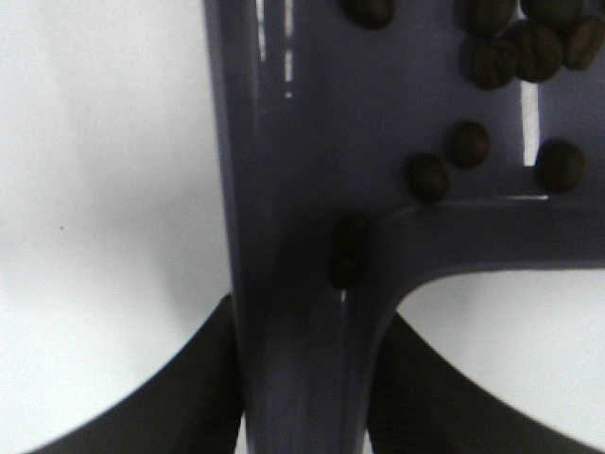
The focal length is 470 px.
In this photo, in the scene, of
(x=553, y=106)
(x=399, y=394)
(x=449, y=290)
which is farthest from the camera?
(x=449, y=290)

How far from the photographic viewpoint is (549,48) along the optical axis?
98mm

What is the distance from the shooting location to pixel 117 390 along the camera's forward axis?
168 mm

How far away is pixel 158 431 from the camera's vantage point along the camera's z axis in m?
0.06

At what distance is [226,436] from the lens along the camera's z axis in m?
0.09

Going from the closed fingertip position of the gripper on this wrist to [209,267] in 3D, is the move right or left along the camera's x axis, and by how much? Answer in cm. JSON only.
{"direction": "left", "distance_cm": 2.7}

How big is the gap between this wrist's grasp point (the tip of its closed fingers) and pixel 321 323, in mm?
13

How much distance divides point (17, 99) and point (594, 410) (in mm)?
216

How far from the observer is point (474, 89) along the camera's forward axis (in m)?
0.11

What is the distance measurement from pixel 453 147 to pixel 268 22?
2.00 inches

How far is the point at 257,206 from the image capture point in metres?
0.12

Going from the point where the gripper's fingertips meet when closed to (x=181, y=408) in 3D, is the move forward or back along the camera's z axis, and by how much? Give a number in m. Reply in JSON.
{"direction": "back", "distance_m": 0.050}

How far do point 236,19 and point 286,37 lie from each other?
0.45 inches

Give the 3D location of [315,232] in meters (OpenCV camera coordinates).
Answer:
(0.004, 0.007, 0.122)

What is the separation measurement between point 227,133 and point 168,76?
0.062 ft

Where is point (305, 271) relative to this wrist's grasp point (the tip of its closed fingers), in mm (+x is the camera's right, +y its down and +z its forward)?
(1, -14, 5)

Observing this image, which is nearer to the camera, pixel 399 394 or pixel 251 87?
pixel 399 394

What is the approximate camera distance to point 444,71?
0.344ft

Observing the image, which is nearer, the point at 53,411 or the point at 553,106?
the point at 553,106

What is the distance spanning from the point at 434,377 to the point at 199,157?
7.7 centimetres

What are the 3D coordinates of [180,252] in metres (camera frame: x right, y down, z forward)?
(-0.035, 0.013, 0.137)

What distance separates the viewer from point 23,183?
0.410 feet

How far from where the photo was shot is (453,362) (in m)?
0.16

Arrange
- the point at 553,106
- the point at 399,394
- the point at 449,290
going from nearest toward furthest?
the point at 399,394
the point at 553,106
the point at 449,290

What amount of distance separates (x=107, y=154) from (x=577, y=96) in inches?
4.48

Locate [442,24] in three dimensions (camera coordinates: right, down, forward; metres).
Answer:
(0.030, -0.039, 0.100)

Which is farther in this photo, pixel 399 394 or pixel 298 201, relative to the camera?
pixel 298 201
